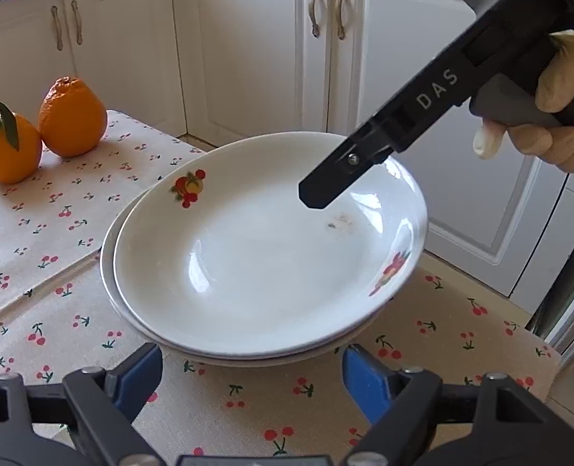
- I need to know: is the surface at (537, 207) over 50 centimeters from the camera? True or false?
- True.
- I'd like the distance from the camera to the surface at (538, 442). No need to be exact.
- About 6 centimeters.
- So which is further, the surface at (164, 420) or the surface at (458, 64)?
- The surface at (164, 420).
